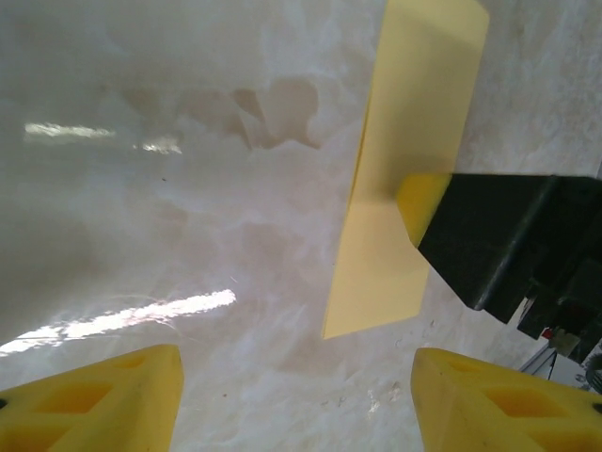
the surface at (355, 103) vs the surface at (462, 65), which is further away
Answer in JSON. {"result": "surface at (462, 65)"}
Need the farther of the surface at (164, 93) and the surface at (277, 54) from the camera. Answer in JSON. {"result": "surface at (277, 54)"}
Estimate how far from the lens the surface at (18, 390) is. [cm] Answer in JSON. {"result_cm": 6.8}
